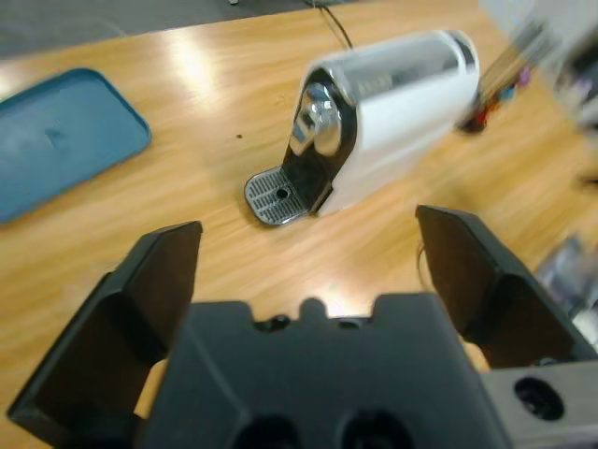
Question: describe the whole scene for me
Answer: A dark two-jaw gripper is open at the bottom of the view, above a light wood table. Beyond it is a white and chrome capsule-style coffee machine with a small drip tray, and a blue tray lies to the left. Some blurry items, including small colourful ones, are at the right, and a grey floor shows past the table's far edge.

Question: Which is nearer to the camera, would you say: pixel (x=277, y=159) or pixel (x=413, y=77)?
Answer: pixel (x=413, y=77)

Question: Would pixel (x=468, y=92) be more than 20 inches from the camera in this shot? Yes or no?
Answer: no

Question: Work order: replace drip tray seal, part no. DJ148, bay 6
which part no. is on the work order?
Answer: DJ148

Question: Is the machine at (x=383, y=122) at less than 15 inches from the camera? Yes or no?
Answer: yes

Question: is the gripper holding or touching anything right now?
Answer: No, it's empty.

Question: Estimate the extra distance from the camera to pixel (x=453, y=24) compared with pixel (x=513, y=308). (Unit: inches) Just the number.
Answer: 25.7

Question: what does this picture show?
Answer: A wrist-camera view over a wooden table, with an open dark gripper in front of a white and chrome coffee machine and a blue tray off to the left.

